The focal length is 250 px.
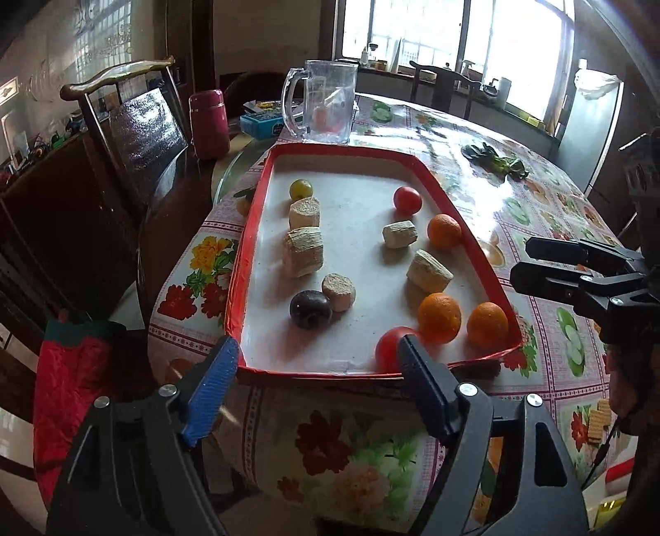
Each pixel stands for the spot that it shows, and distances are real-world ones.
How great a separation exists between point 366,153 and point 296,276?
23.2cm

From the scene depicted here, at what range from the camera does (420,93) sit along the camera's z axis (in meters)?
1.206

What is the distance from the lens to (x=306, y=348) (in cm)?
16.5

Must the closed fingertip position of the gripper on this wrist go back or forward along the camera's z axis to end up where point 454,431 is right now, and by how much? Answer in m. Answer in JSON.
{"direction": "back", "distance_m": 0.075}

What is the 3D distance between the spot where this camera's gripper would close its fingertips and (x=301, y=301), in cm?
3.6

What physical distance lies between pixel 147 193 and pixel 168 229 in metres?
0.370

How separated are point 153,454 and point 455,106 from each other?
1830 mm

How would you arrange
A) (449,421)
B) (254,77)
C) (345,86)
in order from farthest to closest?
(254,77) > (345,86) > (449,421)

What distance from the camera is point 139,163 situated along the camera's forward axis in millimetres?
482

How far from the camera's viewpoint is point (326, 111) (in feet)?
1.091

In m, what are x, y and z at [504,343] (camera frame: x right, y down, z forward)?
(0.145, 0.057, 0.152)

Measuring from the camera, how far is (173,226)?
0.290m

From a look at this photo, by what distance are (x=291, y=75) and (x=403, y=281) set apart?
11.94 inches

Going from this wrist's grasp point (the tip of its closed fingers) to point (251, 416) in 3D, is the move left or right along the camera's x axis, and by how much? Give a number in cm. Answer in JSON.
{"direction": "left", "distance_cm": 4.2}

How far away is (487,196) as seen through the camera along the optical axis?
337 millimetres

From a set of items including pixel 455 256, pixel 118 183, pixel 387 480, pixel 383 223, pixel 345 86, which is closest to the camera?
pixel 387 480

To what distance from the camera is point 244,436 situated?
136 millimetres

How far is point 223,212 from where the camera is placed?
261mm

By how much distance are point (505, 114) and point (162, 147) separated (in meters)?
1.965

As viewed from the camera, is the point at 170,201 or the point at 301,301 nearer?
the point at 301,301

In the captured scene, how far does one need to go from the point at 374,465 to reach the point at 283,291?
141 mm

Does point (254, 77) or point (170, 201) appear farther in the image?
point (254, 77)

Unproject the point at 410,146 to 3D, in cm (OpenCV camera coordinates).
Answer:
(18.0, -24.0, 42.5)

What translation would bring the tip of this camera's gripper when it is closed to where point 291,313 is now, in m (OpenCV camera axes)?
(-0.017, -0.007, 0.034)

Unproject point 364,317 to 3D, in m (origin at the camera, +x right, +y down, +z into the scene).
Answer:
(0.035, 0.035, 0.182)

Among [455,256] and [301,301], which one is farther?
[455,256]

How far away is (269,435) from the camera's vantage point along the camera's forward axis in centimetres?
13.4
